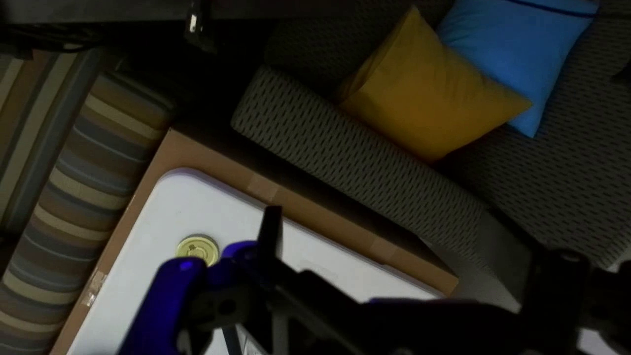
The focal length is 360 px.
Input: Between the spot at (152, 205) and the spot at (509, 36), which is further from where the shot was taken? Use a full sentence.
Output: Given the spot at (509, 36) and the spot at (152, 205), the farther one from the lens is the spot at (509, 36).
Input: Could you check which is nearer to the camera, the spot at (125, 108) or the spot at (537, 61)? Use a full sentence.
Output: Looking at the spot at (125, 108) and the spot at (537, 61), the camera sits closer to the spot at (125, 108).
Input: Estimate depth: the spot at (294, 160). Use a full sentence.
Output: The estimated depth of the spot at (294, 160) from the camera is 639 mm.
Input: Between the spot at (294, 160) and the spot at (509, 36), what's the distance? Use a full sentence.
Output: The spot at (294, 160) and the spot at (509, 36) are 453 mm apart.
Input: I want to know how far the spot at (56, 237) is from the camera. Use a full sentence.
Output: The camera depth at the spot at (56, 237) is 591 mm.
